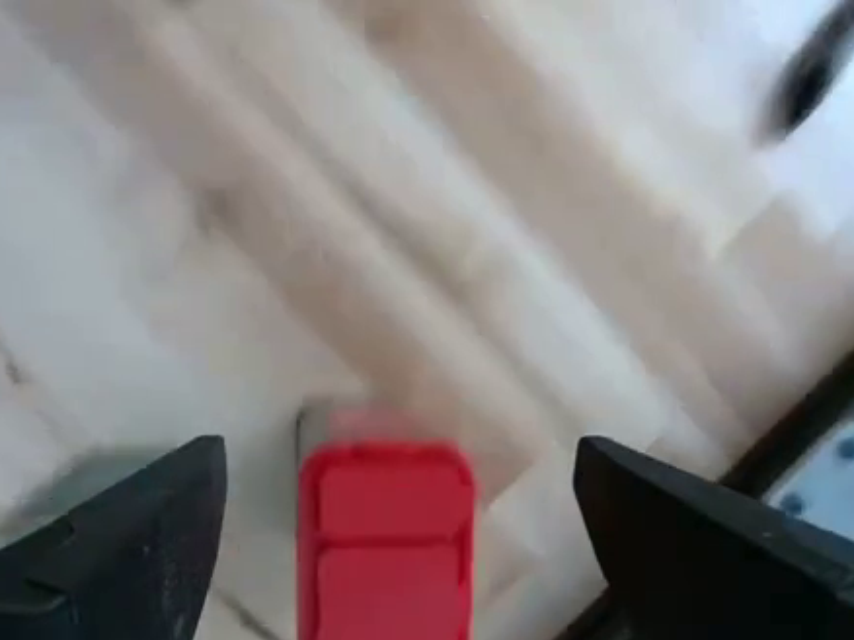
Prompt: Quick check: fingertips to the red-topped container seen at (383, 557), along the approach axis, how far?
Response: 4.1 centimeters

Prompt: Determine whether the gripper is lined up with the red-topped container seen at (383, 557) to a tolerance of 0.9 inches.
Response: no

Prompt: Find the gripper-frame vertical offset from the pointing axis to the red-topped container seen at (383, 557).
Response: 5.2 centimeters down

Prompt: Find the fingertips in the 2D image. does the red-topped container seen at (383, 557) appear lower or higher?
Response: lower

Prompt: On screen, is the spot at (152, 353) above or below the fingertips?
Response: above

